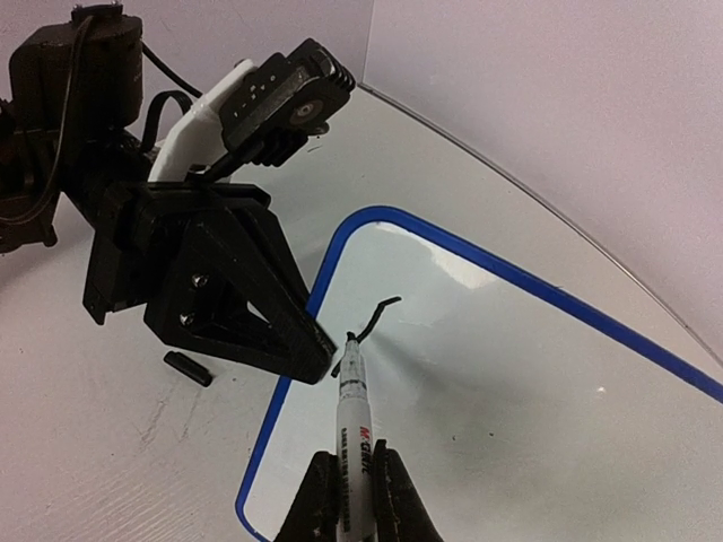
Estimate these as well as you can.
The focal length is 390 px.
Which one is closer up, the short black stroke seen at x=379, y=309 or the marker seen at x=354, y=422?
Pretty sure it's the marker.
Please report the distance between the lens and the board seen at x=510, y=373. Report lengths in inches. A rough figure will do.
Somewhere near 5in.
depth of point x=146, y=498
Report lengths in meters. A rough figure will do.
About 0.22m from the camera.
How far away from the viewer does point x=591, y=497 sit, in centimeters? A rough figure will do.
Looks like 12cm.
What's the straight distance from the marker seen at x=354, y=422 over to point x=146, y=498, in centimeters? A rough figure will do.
22cm or so.
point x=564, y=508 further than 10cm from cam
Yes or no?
Yes.
